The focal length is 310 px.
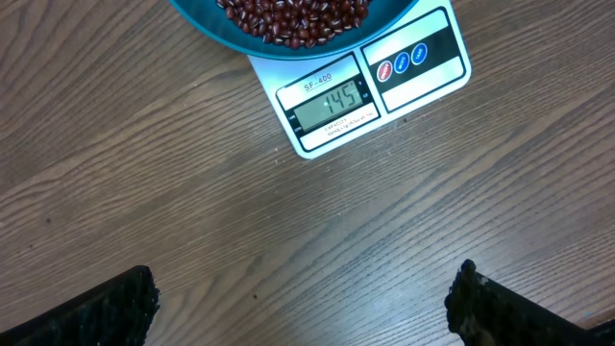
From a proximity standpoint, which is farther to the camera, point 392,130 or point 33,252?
point 33,252

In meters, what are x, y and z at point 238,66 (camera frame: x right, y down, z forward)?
(-0.059, -0.091, 0.264)

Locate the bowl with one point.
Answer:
(389, 12)

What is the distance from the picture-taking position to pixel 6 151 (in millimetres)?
283

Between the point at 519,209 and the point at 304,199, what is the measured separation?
0.193 m

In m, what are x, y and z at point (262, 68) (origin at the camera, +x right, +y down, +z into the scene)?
(-0.036, -0.082, 0.243)

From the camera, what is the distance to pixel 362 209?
0.282 meters

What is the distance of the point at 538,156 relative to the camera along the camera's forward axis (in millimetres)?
268

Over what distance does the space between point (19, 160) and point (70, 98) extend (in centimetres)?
7.8

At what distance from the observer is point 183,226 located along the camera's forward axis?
29.1cm

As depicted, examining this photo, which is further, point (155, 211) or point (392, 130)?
point (155, 211)

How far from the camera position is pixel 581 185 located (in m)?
0.272

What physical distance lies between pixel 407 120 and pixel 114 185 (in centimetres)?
27.0

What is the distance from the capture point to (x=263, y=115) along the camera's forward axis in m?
0.270

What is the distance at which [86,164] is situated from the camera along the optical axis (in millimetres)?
283

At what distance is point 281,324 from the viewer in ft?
1.002

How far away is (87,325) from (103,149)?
0.258m
